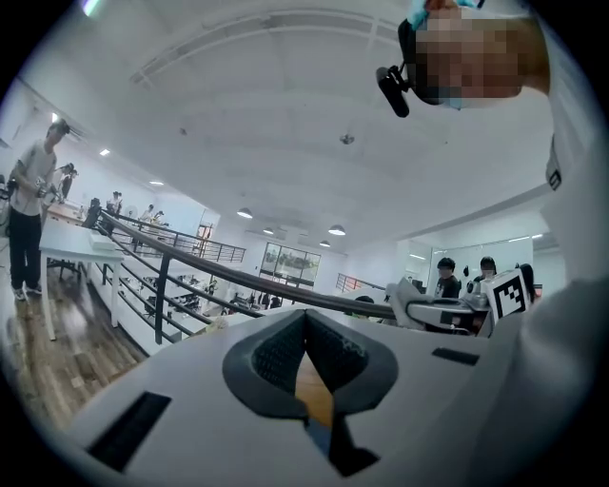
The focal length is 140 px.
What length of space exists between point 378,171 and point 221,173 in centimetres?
443.0

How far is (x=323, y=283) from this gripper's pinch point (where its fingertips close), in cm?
601.3

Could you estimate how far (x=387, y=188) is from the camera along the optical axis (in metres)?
3.372

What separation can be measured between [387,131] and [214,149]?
399.0 centimetres

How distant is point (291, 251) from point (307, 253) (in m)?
0.730

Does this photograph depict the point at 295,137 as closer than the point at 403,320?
No

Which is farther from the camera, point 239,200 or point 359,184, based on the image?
point 239,200

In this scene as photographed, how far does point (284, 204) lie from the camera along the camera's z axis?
5209 millimetres

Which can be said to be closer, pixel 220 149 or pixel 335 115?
pixel 335 115

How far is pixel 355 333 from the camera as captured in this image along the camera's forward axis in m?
0.067

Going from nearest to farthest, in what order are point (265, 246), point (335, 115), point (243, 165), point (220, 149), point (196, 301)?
point (335, 115) < point (220, 149) < point (243, 165) < point (196, 301) < point (265, 246)

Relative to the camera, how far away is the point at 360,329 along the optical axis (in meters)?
0.074

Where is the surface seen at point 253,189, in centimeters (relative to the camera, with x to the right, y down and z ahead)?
(-170.8, -176.7, 461.0)

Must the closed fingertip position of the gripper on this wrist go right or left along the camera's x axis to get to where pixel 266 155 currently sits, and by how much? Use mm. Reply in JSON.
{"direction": "left", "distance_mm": 913}

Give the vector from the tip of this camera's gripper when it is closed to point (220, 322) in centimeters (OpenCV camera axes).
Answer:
(-36.8, 29.9, 41.3)

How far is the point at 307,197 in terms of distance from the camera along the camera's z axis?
4.530m

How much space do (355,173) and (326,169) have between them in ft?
2.320

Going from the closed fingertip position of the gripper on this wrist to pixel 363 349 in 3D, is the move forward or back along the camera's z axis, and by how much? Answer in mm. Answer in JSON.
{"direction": "back", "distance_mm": 58}

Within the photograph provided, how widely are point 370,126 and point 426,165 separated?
4.433 feet

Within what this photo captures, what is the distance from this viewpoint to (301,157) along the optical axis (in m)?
3.112

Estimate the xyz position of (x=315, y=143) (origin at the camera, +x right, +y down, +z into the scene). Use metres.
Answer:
(0.243, -2.054, 2.660)

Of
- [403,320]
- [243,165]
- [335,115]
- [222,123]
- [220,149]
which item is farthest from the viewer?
[243,165]

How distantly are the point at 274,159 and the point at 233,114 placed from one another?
1402mm

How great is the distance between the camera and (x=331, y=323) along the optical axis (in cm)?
8.3

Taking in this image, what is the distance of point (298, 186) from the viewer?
416.3 centimetres

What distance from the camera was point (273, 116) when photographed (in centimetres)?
218.0

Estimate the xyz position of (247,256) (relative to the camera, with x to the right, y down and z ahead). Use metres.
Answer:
(-2.590, 0.690, 6.414)
